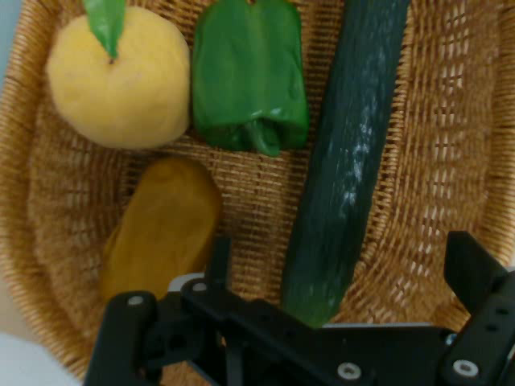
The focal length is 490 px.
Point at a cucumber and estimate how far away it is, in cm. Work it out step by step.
Location: (350, 153)
Edge pixels: (312, 152), (378, 167)
Span in pixels = √((378 − 312)² + (167 − 152)²) = 68 px
Real span ≈ 3.7 cm
Depth = focal length × real span / span in pixels = 490 × 3.7 / 68 = 26.7 cm
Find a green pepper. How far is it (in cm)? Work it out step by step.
Location: (250, 75)
Edge pixels: (191, 78), (302, 78)
Span in pixels = 302 − 191 = 111 px
Real span ≈ 5.8 cm
Depth = focal length × real span / span in pixels = 490 × 5.8 / 111 = 25.6 cm
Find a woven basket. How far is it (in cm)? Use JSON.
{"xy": [451, 145], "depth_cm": 28.6}
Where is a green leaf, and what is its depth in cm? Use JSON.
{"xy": [106, 22], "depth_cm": 25.0}
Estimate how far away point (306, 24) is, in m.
0.319
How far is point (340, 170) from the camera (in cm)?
26.2
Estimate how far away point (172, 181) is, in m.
0.262
